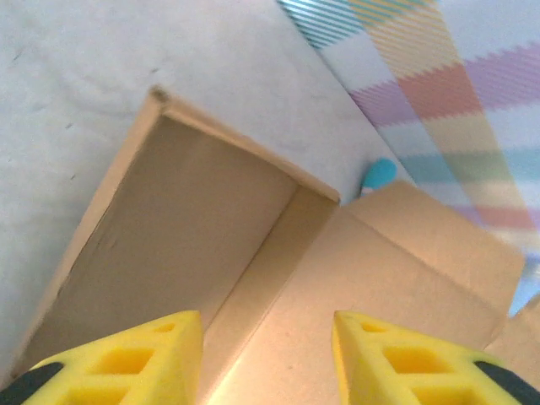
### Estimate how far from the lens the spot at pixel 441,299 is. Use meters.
Approximately 0.262 meters.

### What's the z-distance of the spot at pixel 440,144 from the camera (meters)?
Approximately 0.542 meters.

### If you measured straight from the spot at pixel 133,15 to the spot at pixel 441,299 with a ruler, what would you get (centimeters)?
Approximately 37.9 centimeters.

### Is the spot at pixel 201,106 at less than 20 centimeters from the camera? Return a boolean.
False

